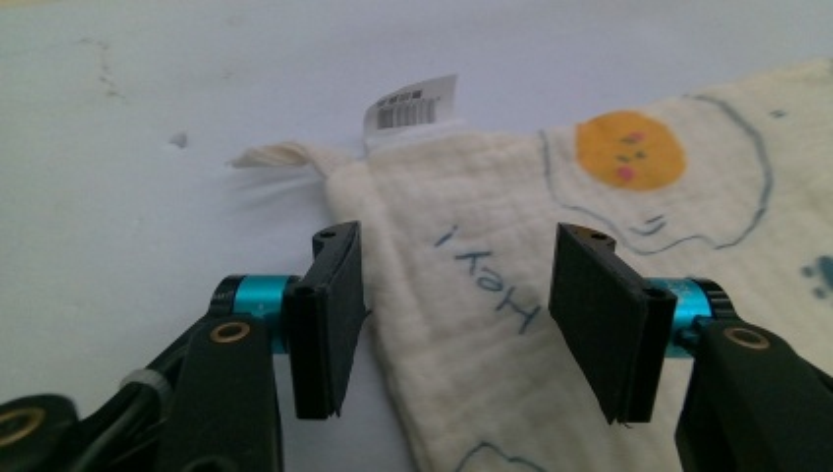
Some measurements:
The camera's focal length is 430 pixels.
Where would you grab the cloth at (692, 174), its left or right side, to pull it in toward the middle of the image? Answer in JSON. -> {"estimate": "left"}
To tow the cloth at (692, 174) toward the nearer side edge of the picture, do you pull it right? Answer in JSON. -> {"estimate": "yes"}
